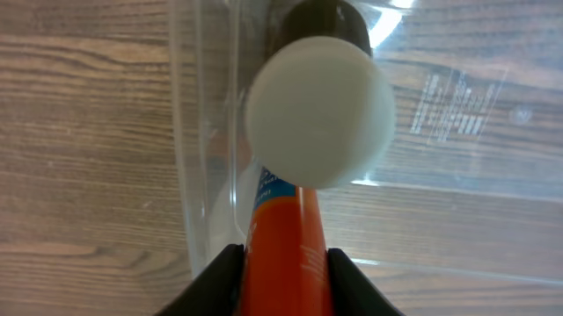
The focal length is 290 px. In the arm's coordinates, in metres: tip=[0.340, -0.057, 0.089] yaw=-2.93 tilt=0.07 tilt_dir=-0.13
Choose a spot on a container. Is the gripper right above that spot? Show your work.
Container: at (444, 223)
Spot straight below the gripper: (291, 148)
Offset right in the image ≈ 0.110 m
Offset up in the image ≈ -0.054 m
Image right, in the arm's axes = (cos(yaw), sin(yaw)) = (cos(-2.93), sin(-2.93)) = (-0.978, -0.210)
Image up, in the arm's axes = (-sin(yaw), cos(yaw)) = (0.210, -0.978)
Move = offset right × image right + offset up × image up = 0.110 × (-0.978, -0.210) + (-0.054) × (0.210, -0.978) = (-0.119, 0.030) m
New position = tip + move = (0.340, -0.057) + (-0.119, 0.030) = (0.221, -0.027) m
Length of the move = √((-0.119)² + 0.030²) = 0.123 m
Lined up (within 0.02 m)? 0.123 ≥ 0.02, so no
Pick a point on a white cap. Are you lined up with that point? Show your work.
White cap: at (319, 118)
Spot straight below the gripper: (291, 148)
Offset right in the image ≈ 0.009 m
Offset up in the image ≈ 0.055 m
Image right, in the arm's axes = (cos(yaw), sin(yaw)) = (cos(-2.93), sin(-2.93)) = (-0.978, -0.210)
Image up, in the arm's axes = (-sin(yaw), cos(yaw)) = (0.210, -0.978)
Move = offset right × image right + offset up × image up = 0.009 × (-0.978, -0.210) + 0.055 × (0.210, -0.978) = (0.003, -0.056) m
New position = tip + move = (0.340, -0.057) + (0.003, -0.056) = (0.343, -0.113) m
Length of the move = √(0.003² + (-0.056)²) = 0.056 m
Lined up (within 0.02 m)? 0.056 ≥ 0.02, so no
